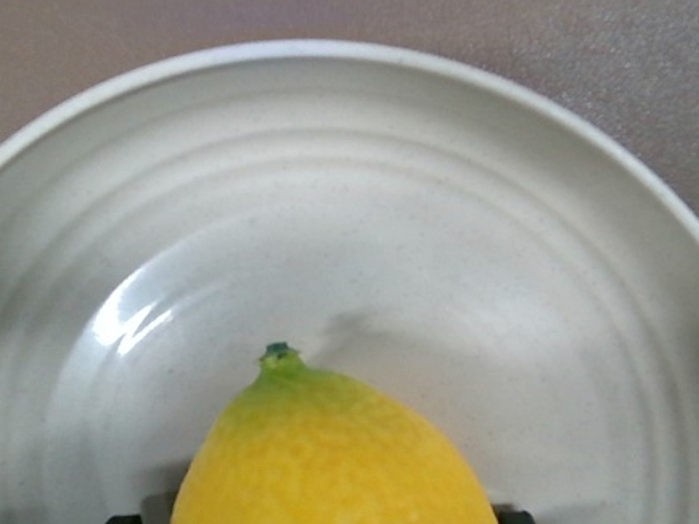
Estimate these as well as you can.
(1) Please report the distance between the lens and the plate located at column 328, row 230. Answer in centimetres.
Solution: I'd estimate 14.1 centimetres.
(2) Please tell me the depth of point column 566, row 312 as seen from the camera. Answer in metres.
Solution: Approximately 0.140 metres.
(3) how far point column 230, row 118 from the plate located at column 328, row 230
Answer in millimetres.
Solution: About 32 millimetres apart.
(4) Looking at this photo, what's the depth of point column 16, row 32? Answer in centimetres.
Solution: I'd say 14.2 centimetres.
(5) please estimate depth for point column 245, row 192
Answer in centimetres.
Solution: Roughly 14.0 centimetres from the viewpoint.
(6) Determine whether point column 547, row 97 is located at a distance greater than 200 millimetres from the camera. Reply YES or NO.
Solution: NO.
